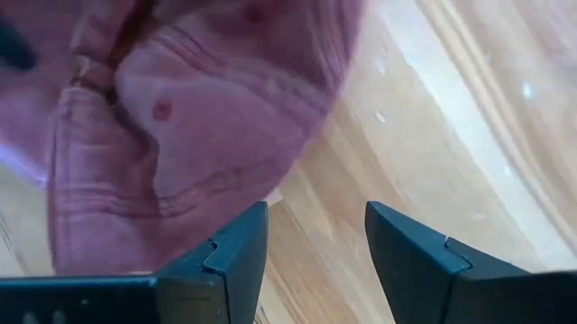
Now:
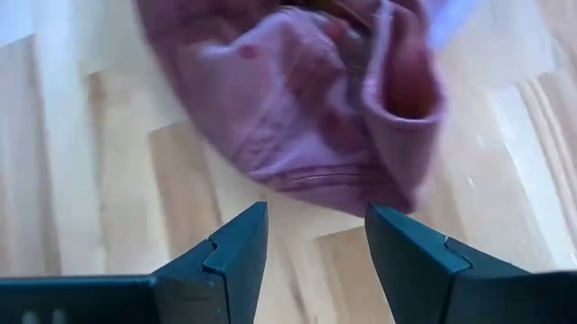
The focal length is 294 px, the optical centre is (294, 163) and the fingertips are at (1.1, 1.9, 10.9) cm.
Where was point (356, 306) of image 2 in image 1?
[297, 286]
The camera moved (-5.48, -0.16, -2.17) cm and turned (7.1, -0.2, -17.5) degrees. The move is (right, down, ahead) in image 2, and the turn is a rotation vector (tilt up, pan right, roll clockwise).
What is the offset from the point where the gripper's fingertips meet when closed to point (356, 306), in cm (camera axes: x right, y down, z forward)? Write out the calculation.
In image 1: (297, 286)
Lens distortion: small
With the camera's turn undone = (297, 286) rotated by (-7.1, 0.2, 17.5) degrees = (253, 326)
Shift in x = 253 - 356 = -103 px
Pixels from centre = 253 - 294 = -41 px
Depth = (focal length * move right - pixels from centre * move ahead) / shift = (294 * (-5.48) - (-41) * (-2.17)) / (-103) = (-1611.12 - 88.97) / (-103) = -1700.09 / (-103) = 16.5 cm
Right of the camera = (x - centre x) * depth / focal length = (356 - 294) * 16.5 / 294 = 3.5 cm
Down from the camera = (y - centre y) * depth / focal length = (306 - 163) * 16.5 / 294 = 8.0 cm
From the fingertips = (right, down, depth) - fingertips = (3.5, 8.0, 16.5) - (1.1, 1.9, 10.9) = (2.4, 6.1, 5.6) cm
Between the fingers? no
